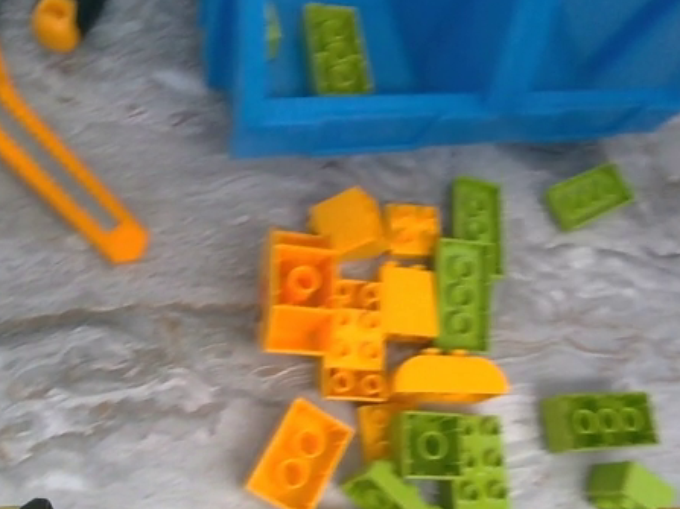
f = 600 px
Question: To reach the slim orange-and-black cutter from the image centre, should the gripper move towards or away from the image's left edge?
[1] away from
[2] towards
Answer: 2

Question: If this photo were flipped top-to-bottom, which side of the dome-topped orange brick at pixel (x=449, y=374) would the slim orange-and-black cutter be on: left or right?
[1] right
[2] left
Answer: 2

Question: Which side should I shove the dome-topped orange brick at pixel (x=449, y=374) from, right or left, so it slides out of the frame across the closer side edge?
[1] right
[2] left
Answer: 2

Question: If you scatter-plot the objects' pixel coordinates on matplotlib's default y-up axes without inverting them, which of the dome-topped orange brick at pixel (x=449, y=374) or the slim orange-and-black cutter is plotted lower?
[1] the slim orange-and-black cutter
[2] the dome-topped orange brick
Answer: 1

